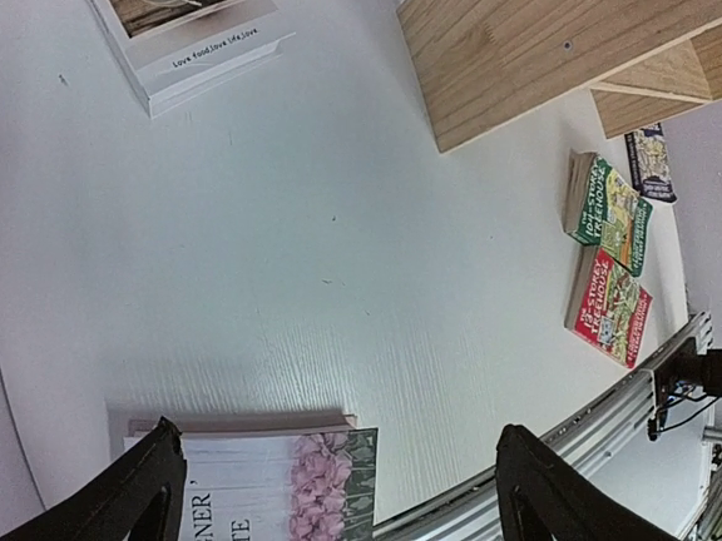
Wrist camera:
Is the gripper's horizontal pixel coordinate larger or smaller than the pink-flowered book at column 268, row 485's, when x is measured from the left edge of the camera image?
Larger.

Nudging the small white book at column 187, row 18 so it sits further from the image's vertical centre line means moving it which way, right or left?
Left.

